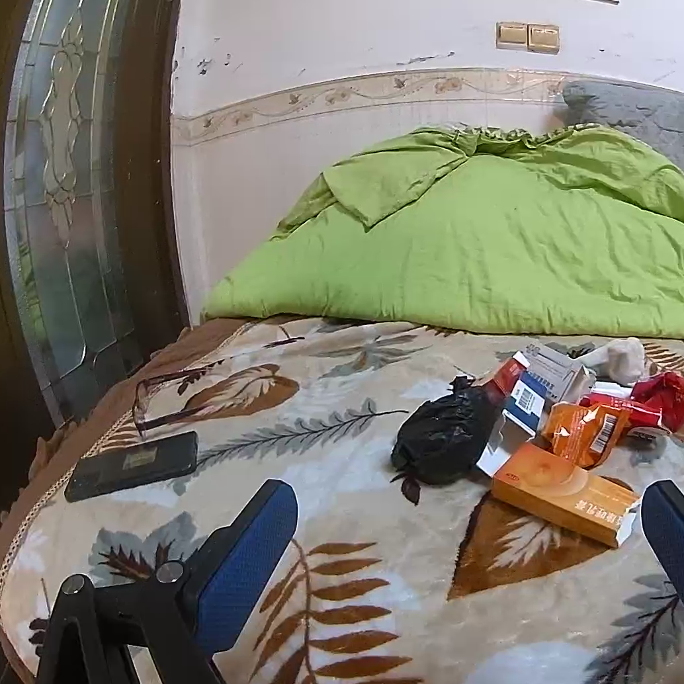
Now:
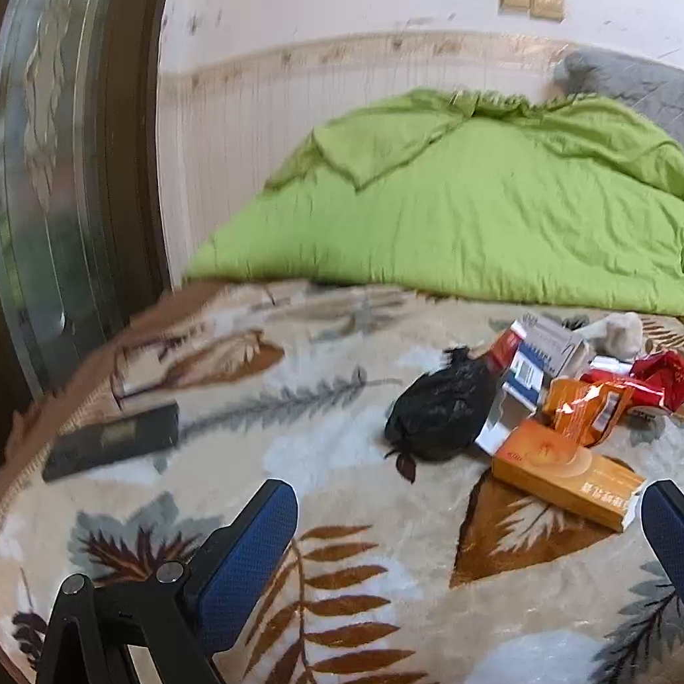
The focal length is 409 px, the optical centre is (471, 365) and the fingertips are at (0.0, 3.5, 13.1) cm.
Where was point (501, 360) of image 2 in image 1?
[503, 388]
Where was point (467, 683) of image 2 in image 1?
out of view
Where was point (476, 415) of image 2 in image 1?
[475, 439]
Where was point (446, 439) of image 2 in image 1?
[447, 463]
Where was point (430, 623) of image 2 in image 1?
[428, 632]
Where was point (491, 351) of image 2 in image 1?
[493, 380]
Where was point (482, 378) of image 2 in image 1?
[481, 405]
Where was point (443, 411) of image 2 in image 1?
[443, 436]
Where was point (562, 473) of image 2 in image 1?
[558, 492]
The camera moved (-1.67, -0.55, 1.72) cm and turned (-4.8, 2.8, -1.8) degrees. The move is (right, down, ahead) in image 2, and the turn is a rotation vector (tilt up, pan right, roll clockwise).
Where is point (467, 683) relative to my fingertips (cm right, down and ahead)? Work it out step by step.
In image 1: out of view, so can't triangulate
Depth ≈ 16.1 cm
Right of the camera ≈ -0.2 cm
Down from the camera ≈ 16.1 cm
From the fingertips = (right, down, depth) − fingertips = (-0.2, 16.1, 16.1) − (0.0, 3.5, 13.1) = (-0.2, 12.6, 3.0) cm
Would closing now pinch that exact spot? no
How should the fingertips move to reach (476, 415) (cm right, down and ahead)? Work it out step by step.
In image 1: (475, 439)
Lens distortion: small
Without the rotation = (475, 439) rotated by (4.8, -2.8, 1.8) degrees = (453, 404)
Parallax in x = 453 − 476 = -23 px
Pixels from centre = 453 − 471 = -18 px
Depth = (focal length × move right − pixels from centre × move ahead) / parallax = (409 × (-1.67) − (-18) × 1.72) / (-23) = (-683.03 − (-30.96)) / (-23) = -652.07 / (-23) = 28.4 cm
Right of the camera = (x − centre x) × depth / focal length = (476 − 471) × 28.4 / 409 = 0.3 cm
Down from the camera = (y − centre y) × depth / focal length = (415 − 365) × 28.4 / 409 = 3.5 cm
From the fingertips = (right, down, depth) − fingertips = (0.3, 3.5, 28.4) − (0.0, 3.5, 13.1) = (0.3, 0.0, 15.3) cm
Would closing now pinch that exact spot? no
